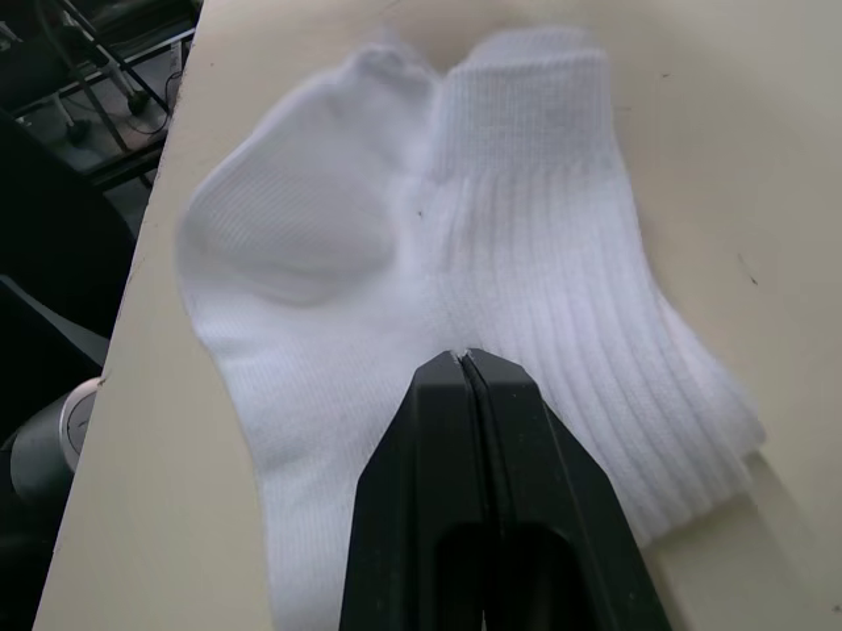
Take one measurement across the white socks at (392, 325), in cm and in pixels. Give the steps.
Real size ≈ 9.5 cm
Edges: (222, 374), (644, 254)
Size in the image = √((644 - 222)² + (374 - 254)²) = 439 px
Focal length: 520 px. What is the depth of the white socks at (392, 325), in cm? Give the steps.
Depth = focal length × real size / size in the image = 520 × 9.5 / 439 = 11.3 cm
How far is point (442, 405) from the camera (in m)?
0.072
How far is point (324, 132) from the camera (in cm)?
13.3
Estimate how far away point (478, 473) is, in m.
0.062
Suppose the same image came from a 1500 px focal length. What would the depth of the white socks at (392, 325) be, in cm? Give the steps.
Depth = focal length × real size / size in the image = 1500 × 9.5 / 439 = 32.5 cm
